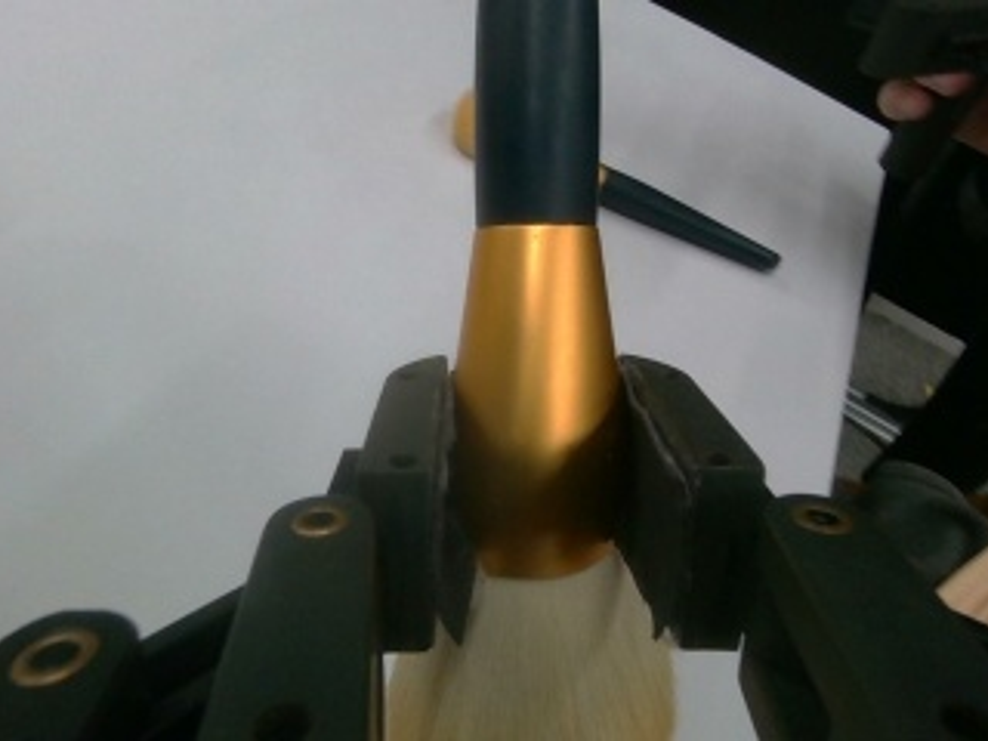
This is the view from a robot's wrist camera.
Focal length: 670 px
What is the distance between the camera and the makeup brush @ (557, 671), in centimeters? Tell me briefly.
The estimated depth of the makeup brush @ (557, 671) from the camera is 7.9 cm.
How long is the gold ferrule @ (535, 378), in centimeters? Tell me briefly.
Judging from the image, the gold ferrule @ (535, 378) is about 4.1 cm long.
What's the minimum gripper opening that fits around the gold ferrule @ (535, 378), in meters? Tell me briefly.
The span of the gold ferrule @ (535, 378) from edge to edge is 0.020 m.
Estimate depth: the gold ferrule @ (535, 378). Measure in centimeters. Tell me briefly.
In this image, the depth of the gold ferrule @ (535, 378) is roughly 7.9 cm.
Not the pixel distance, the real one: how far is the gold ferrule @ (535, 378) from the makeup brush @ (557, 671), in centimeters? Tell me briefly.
The gold ferrule @ (535, 378) and the makeup brush @ (557, 671) are 3.5 cm apart.
